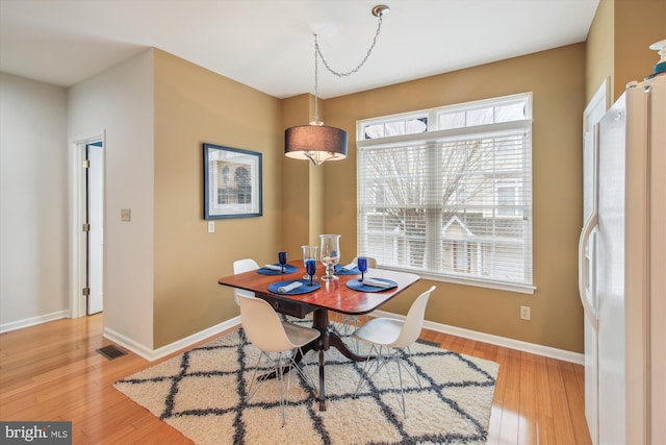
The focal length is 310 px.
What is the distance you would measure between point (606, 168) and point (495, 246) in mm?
1787

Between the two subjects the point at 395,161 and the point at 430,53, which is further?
the point at 395,161

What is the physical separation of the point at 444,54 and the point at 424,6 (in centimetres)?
76

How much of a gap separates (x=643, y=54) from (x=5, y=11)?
4.07 metres

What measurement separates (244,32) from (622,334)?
289 cm

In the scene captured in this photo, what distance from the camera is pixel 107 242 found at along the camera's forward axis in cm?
309

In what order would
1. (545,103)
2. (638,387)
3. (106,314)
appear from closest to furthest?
1. (638,387)
2. (545,103)
3. (106,314)

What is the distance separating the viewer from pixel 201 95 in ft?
10.0

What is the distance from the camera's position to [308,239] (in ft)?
12.4

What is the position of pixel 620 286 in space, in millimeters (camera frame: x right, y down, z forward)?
(982, 217, 1059)

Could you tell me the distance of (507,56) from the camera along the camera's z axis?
9.23 ft

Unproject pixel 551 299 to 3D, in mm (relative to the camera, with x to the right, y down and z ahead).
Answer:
(1888, 667, 2686)

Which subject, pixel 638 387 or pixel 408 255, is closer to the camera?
pixel 638 387

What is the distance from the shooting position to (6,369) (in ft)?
8.23

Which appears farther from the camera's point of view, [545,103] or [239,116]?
[239,116]

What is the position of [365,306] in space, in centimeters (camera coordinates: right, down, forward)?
(19, 48, 178)

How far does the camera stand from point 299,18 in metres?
2.27

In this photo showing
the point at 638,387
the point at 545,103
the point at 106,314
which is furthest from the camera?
the point at 106,314

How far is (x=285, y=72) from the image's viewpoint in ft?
10.5

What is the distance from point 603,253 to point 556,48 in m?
2.22

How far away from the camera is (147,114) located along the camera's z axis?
8.87 ft

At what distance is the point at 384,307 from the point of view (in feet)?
11.7

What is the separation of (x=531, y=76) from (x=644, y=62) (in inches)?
43.8
